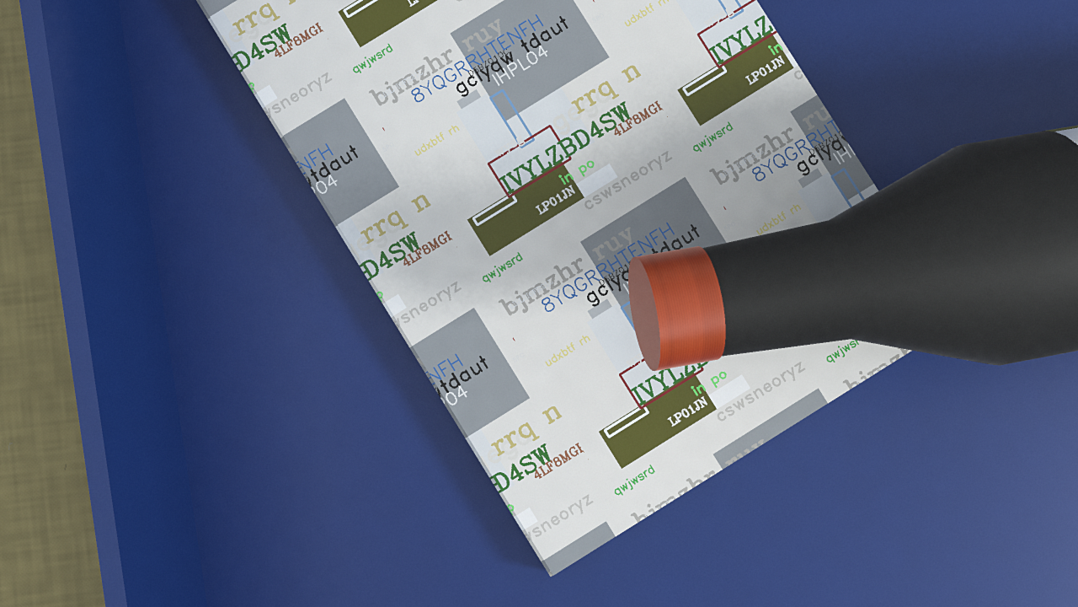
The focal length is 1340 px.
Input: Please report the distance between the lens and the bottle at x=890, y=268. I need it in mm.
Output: Approx. 337mm
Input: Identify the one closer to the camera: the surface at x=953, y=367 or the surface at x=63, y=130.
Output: The surface at x=63, y=130
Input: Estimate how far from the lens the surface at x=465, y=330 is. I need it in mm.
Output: Approx. 395mm
